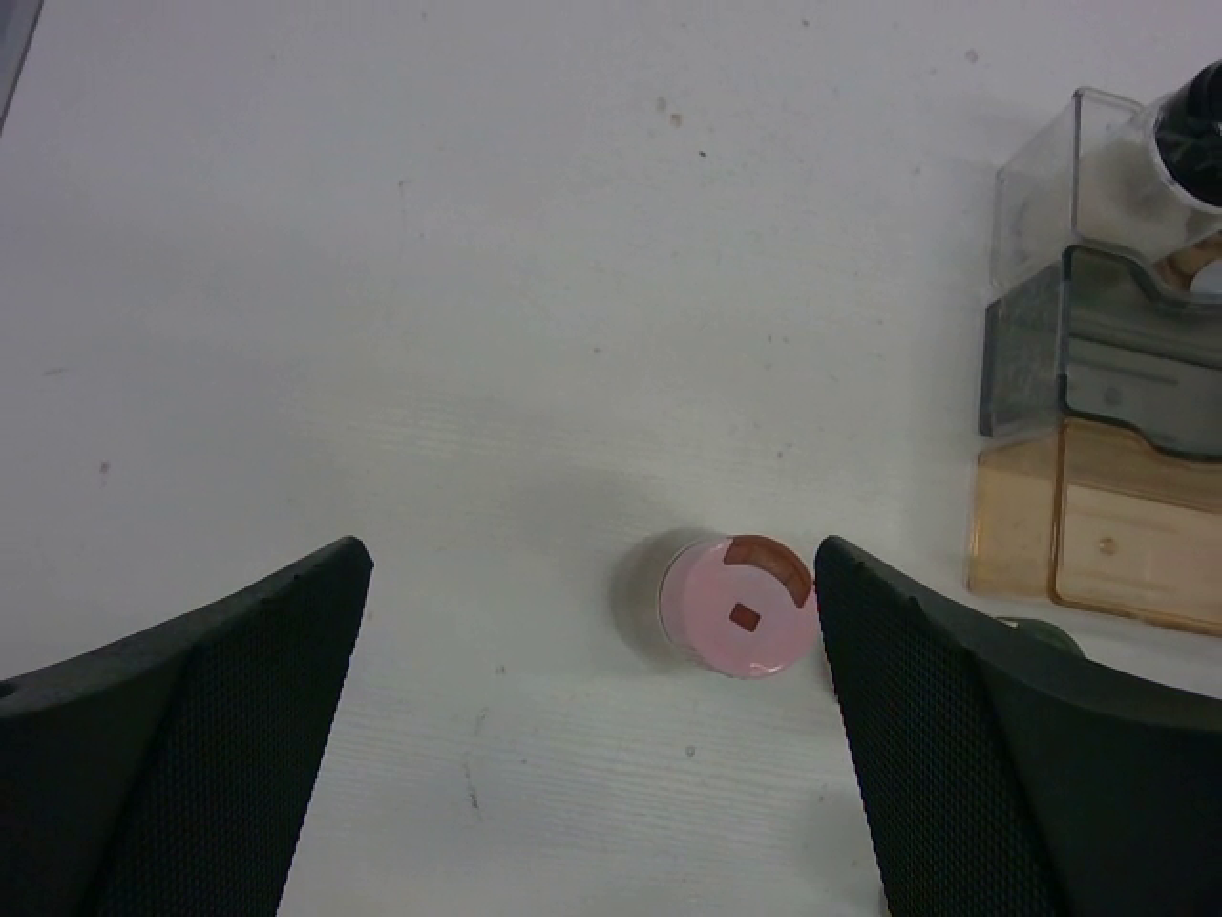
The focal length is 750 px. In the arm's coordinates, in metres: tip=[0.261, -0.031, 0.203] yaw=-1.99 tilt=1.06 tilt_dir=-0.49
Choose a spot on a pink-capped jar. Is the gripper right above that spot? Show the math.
Pink-capped jar: at (736, 593)
Where the gripper would land: (543, 608)
Gap right in the picture ~ 0.057 m
Gap up in the picture ~ 0.004 m
Picture right, in the arm's axes = (cos(yaw), sin(yaw)) = (cos(-1.99), sin(-1.99)) = (-0.407, -0.913)
Picture up, in the arm's axes = (-sin(yaw), cos(yaw)) = (0.913, -0.407)
Move = gap right * picture right + gap up * picture up = 0.057 * (-0.407, -0.913) + 0.004 * (0.913, -0.407) = (-0.020, -0.054) m
Goal = tip + move = (0.261, -0.031) + (-0.020, -0.054) = (0.241, -0.085) m
Length of the move = sqrt((-0.020)**2 + (-0.054)**2) = 0.058 m
Lined up (within 0.02 m)? 0.058 >= 0.02, so no
